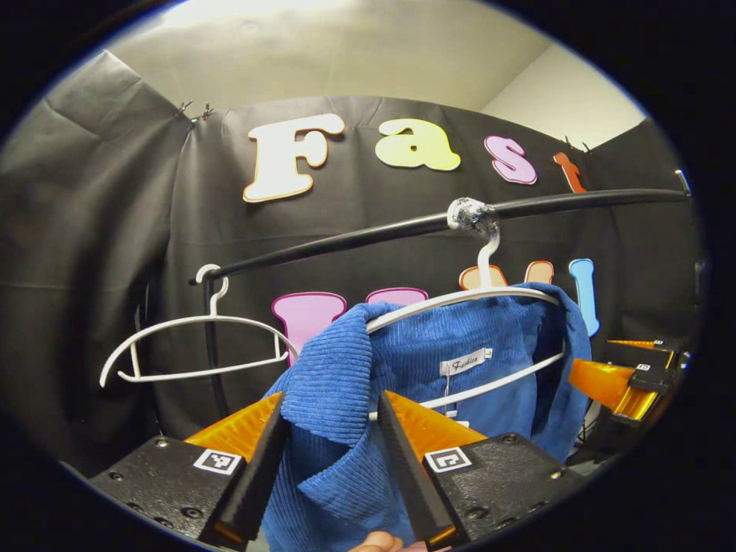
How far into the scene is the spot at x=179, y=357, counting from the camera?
Approximately 43.8 cm.
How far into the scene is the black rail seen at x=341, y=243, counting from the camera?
Approximately 25.4 cm.
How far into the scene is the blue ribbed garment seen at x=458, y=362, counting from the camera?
Approximately 19.1 cm.
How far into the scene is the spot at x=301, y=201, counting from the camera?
Approximately 53.4 cm.
